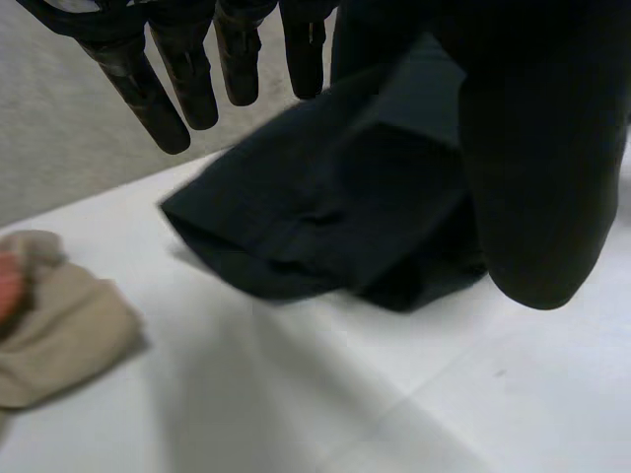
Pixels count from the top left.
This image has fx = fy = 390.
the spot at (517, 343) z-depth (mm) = 191
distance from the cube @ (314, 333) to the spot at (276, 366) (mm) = Not in view.
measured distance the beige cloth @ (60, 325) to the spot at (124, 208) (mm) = 274
